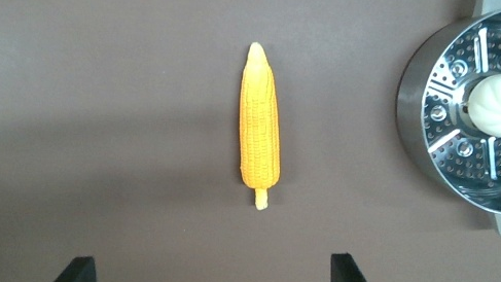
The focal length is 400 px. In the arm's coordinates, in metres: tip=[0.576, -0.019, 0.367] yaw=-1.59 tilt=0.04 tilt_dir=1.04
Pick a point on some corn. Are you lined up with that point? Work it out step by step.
Corn: pixel (257, 109)
Where the gripper would land: (240, 139)
Gap right in the image: about 0.021 m
Gap up in the image: about 0.037 m
Image right, in the arm's axes = (cos(yaw), sin(yaw)) = (cos(-1.59), sin(-1.59)) = (-0.019, -1.000)
Image up, in the arm's axes = (-sin(yaw), cos(yaw)) = (1.000, -0.019)
Move = gap right * image right + gap up * image up = 0.021 * (-0.019, -1.000) + 0.037 * (1.000, -0.019) = (0.037, -0.022) m
Target = tip + move = (0.576, -0.019) + (0.037, -0.022) = (0.613, -0.041) m
Distance to move = sqrt(0.037^2 + (-0.022)^2) = 0.043 m
Lined up (within 0.02 m)? 0.043 >= 0.02, so no
